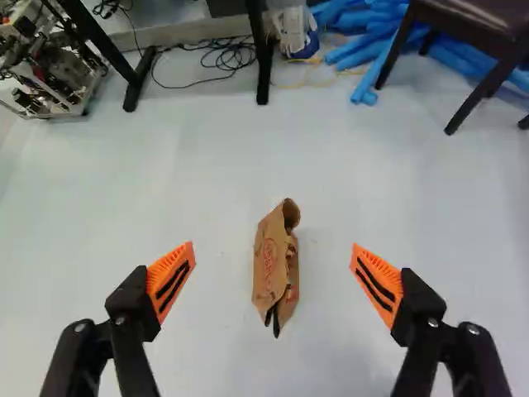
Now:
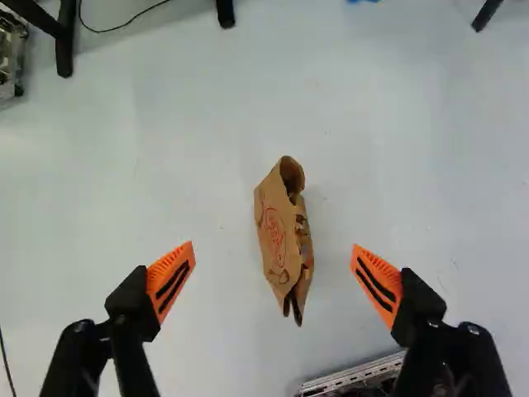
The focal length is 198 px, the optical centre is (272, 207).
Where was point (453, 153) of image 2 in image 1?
[425, 223]
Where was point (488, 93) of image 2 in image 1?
[454, 180]
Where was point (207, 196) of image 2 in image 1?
[216, 223]
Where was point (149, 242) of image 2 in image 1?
[154, 254]
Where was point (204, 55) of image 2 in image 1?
[240, 119]
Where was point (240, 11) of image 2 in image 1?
[272, 96]
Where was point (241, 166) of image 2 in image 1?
[251, 204]
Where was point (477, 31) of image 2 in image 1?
[448, 135]
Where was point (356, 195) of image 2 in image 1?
[343, 244]
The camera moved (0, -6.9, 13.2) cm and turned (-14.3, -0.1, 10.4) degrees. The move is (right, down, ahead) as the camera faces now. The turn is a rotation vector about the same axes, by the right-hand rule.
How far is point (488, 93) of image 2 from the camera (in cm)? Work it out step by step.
Match in image 1: (454, 180)
Lens distortion: too large to triangulate
Depth by eye: about 69.1 cm
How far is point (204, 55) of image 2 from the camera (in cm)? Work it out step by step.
Match in image 1: (240, 119)
Lens distortion: small
With the camera's turn undone = (240, 119) rotated by (14.3, 0.1, -10.4) degrees = (213, 60)
Shift in x = 213 - 204 = 9 px, too small to triangulate
Depth by eye: about 85.3 cm
